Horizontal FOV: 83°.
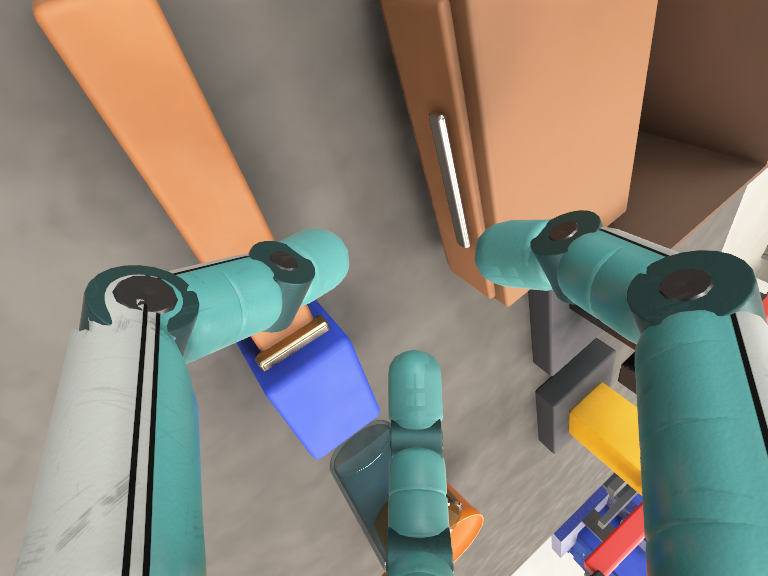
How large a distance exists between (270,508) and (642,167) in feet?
1.13

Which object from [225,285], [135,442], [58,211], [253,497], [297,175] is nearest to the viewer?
[135,442]

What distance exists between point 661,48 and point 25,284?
0.35 metres

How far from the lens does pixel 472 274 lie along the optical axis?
0.758 ft

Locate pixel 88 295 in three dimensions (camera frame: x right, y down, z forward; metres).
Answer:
(-0.049, 0.001, 0.073)

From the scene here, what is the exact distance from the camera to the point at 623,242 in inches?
3.57

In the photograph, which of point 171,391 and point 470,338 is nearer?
point 171,391

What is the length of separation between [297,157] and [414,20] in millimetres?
71

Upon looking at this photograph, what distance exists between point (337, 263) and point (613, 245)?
6.9cm

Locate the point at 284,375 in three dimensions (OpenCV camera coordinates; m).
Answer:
(-0.043, 0.038, 0.189)

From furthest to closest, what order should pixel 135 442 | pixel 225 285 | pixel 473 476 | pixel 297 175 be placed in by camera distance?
pixel 473 476 > pixel 297 175 > pixel 225 285 > pixel 135 442

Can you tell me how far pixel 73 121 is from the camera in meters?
0.14

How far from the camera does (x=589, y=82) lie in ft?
0.57

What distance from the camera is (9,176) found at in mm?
136

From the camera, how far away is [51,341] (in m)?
0.17

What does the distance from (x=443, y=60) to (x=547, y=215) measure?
0.308 ft

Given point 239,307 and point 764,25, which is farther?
point 764,25

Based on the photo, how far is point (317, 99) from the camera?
179mm

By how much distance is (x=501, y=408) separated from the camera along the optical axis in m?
0.46

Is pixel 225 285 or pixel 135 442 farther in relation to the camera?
pixel 225 285

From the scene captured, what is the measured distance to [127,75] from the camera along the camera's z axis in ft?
0.38

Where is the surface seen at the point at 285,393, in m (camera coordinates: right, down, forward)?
(-0.043, 0.046, 0.189)
